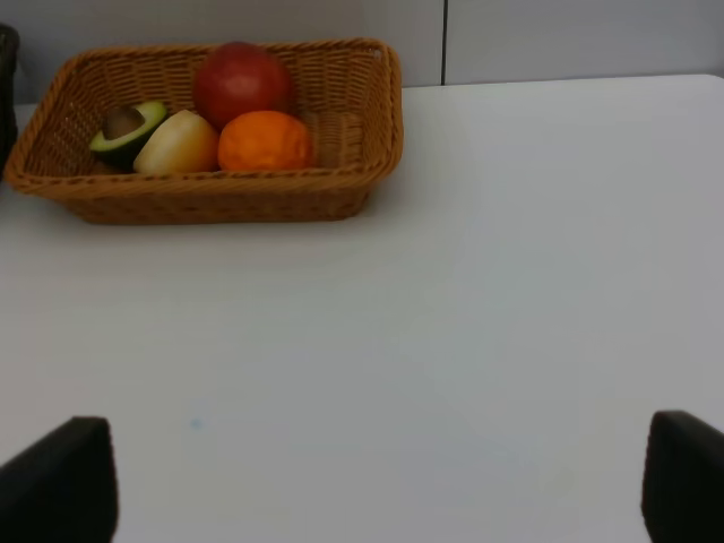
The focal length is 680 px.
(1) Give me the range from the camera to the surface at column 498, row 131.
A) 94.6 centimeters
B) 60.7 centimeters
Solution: B
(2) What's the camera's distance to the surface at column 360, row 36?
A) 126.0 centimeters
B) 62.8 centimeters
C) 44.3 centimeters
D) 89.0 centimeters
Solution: B
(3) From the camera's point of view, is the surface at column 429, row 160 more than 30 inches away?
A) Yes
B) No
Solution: B
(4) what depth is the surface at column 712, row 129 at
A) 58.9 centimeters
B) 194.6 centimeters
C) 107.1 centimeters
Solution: A
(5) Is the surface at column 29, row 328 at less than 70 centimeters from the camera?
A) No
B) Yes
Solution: B
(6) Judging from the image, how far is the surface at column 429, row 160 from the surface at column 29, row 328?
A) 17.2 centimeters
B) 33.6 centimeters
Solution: B
